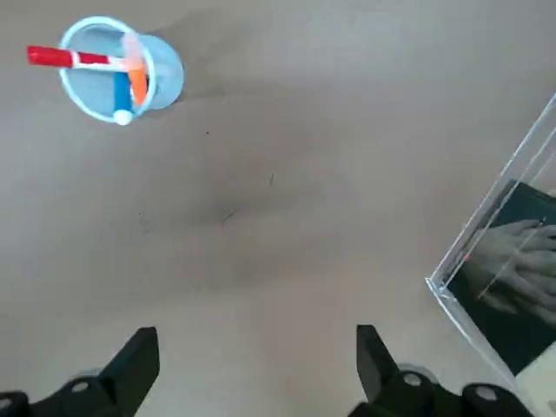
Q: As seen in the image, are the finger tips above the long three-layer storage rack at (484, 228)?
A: no
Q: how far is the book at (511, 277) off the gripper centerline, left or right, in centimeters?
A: 26.7 right
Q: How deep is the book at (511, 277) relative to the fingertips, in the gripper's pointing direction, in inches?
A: 8.4
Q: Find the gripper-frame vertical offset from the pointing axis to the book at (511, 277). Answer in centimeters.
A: 4.6 down
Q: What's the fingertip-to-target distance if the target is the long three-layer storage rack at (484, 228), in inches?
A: 15.3
